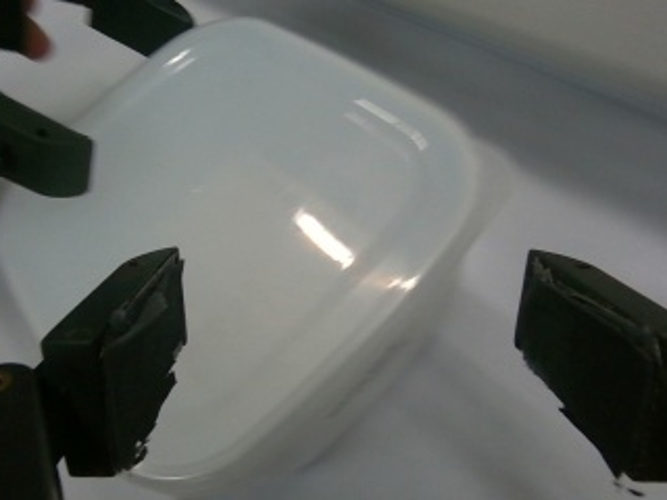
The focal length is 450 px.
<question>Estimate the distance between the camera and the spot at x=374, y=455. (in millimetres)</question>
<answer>142</answer>
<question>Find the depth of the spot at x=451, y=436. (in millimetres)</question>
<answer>139</answer>
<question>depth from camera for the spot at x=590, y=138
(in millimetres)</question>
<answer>172</answer>
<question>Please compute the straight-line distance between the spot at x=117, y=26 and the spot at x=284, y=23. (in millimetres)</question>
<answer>103</answer>
